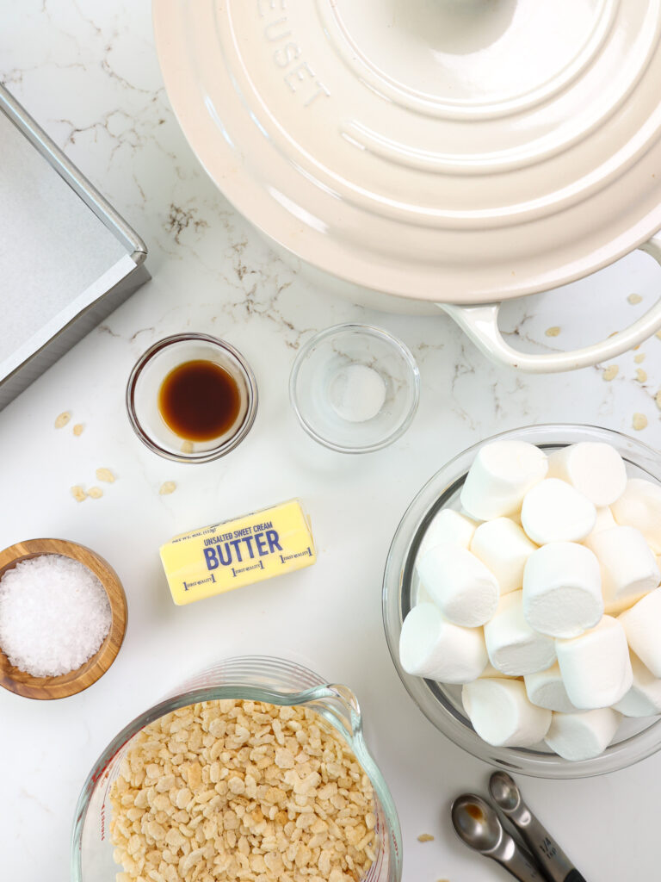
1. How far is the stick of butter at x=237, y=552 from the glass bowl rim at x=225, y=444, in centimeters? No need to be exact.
approximately 6 cm
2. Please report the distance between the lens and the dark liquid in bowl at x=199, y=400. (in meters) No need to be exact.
approximately 0.57 m
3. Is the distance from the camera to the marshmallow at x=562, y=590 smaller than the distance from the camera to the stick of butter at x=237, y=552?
yes
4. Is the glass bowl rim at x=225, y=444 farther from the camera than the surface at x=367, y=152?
yes
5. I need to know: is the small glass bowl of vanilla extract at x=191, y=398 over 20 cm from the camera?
yes
